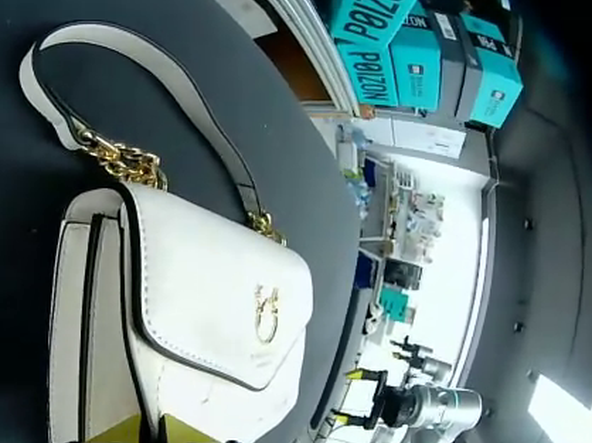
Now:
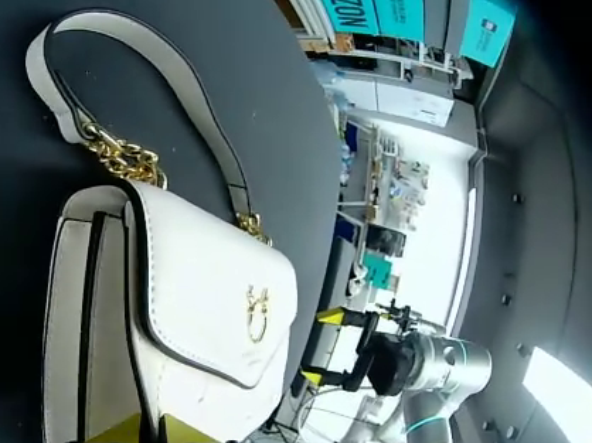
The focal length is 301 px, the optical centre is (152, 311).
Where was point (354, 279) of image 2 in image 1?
[371, 318]
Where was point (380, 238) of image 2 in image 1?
[397, 270]
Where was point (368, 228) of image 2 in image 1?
[386, 262]
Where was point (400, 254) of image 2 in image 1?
[416, 286]
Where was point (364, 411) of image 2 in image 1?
[376, 441]
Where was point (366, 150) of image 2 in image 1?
[383, 185]
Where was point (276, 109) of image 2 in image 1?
[318, 243]
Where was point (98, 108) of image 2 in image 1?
moved
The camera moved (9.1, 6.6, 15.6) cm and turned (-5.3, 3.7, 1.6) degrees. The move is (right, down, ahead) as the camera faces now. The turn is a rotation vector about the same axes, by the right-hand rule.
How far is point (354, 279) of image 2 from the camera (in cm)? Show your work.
Match in image 1: (371, 318)
Lens distortion: too large to triangulate
Depth by eye ~ 173.8 cm
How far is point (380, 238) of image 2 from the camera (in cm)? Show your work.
Match in image 1: (397, 270)
Lens distortion: too large to triangulate
Depth by eye ~ 351.2 cm
